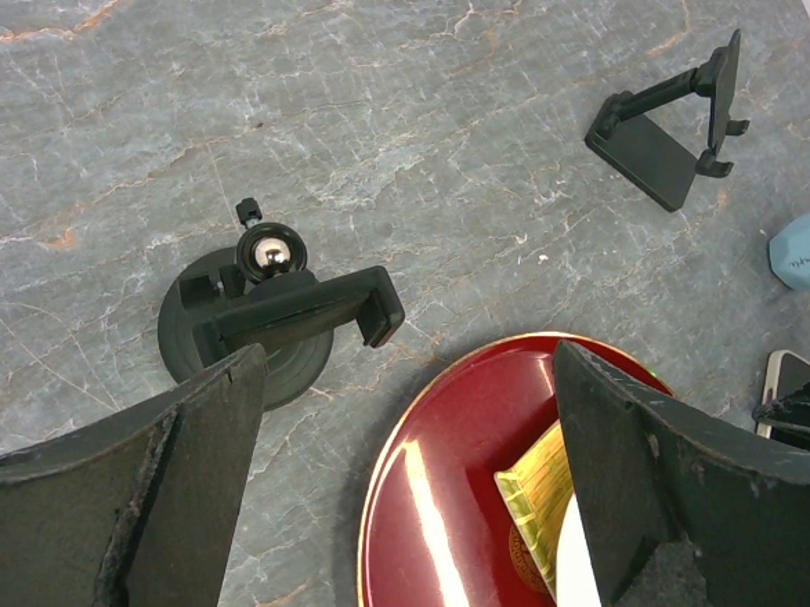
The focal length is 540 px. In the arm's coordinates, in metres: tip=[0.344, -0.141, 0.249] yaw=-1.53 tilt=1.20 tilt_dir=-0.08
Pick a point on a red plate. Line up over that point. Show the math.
Red plate: pixel (443, 555)
Where the gripper would land: (309, 416)
Offset right in the image ≈ 0.093 m
Offset up in the image ≈ -0.091 m
Image right, in the arm's axes = (cos(yaw), sin(yaw)) = (cos(-1.53), sin(-1.53)) = (0.041, -0.999)
Image up, in the arm's axes = (-sin(yaw), cos(yaw)) = (0.999, 0.041)
Move = offset right · image right + offset up · image up = 0.093 · (0.041, -0.999) + (-0.091) · (0.999, 0.041) = (-0.087, -0.097) m
Goal = tip + move = (0.344, -0.141) + (-0.087, -0.097) = (0.257, -0.238) m
Length of the move = √((-0.087)² + (-0.097)²) = 0.130 m
Already lined up (within 0.02 m)? 0.130 ≥ 0.02, so no
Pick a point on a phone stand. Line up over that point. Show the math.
Phone stand: pixel (624, 137)
Where the gripper would land: (309, 416)
Offset right in the image ≈ 0.279 m
Offset up in the image ≈ 0.260 m
Image right, in the arm's axes = (cos(yaw), sin(yaw)) = (cos(-1.53), sin(-1.53)) = (0.041, -0.999)
Image up, in the arm's axes = (-sin(yaw), cos(yaw)) = (0.999, 0.041)
Move = offset right · image right + offset up · image up = 0.279 · (0.041, -0.999) + 0.260 · (0.999, 0.041) = (0.271, -0.268) m
Goal = tip + move = (0.344, -0.141) + (0.271, -0.268) = (0.615, -0.409) m
Length of the move = √(0.271² + (-0.268)²) = 0.381 m
Already lined up (within 0.02 m)? 0.381 ≥ 0.02, so no
